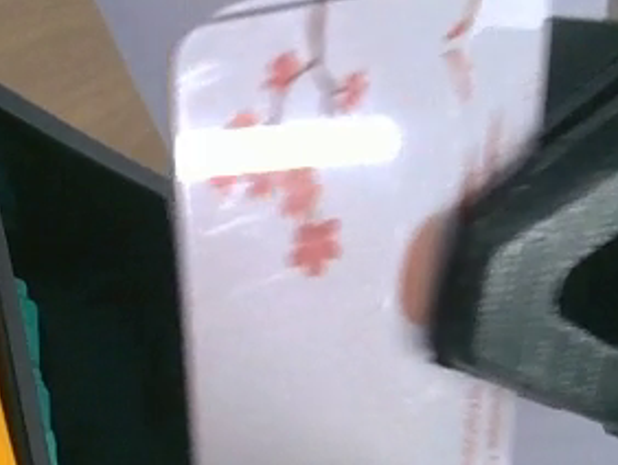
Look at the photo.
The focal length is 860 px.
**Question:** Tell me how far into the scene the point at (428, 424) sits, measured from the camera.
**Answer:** roughly 99 mm

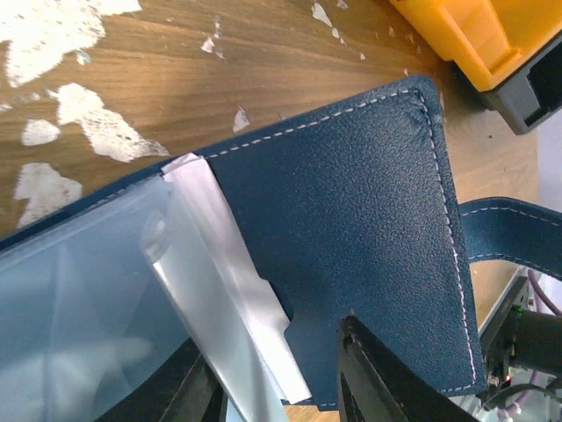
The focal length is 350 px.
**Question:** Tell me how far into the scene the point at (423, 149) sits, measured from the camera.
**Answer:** roughly 86 mm

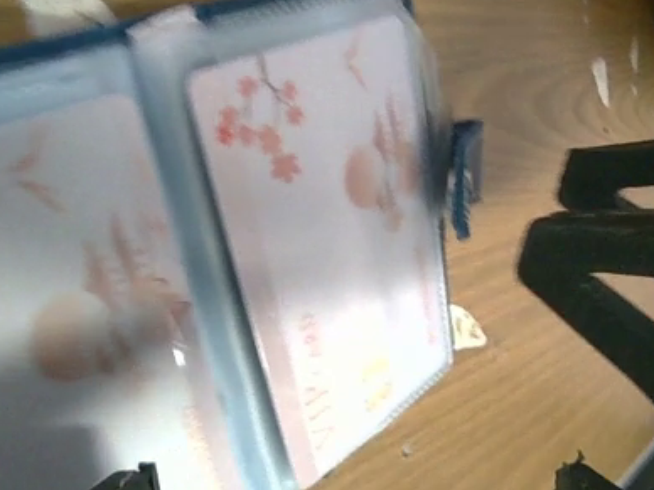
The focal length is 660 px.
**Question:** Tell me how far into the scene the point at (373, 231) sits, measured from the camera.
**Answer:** roughly 140 mm

